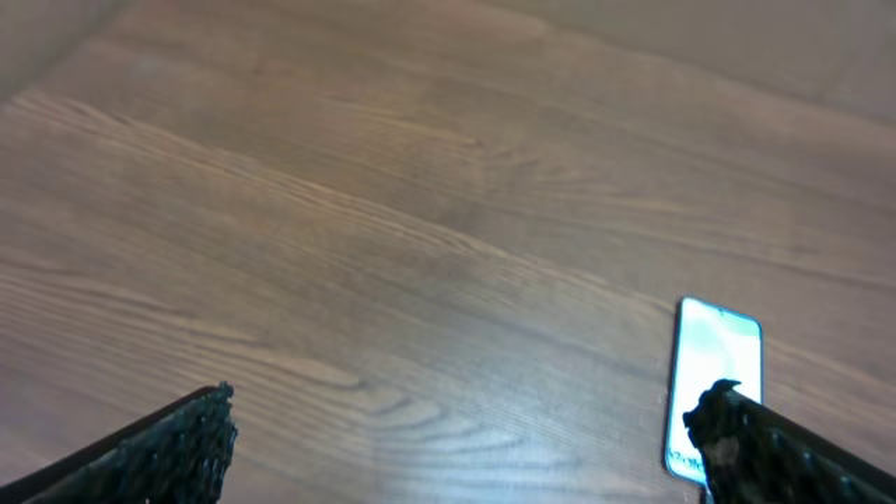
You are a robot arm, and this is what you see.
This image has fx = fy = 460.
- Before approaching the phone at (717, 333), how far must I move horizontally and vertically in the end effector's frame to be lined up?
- right 0.245 m and down 0.176 m
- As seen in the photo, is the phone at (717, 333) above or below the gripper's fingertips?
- above
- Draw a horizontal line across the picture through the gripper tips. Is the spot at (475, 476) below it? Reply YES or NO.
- YES
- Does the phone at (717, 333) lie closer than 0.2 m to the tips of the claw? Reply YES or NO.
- NO
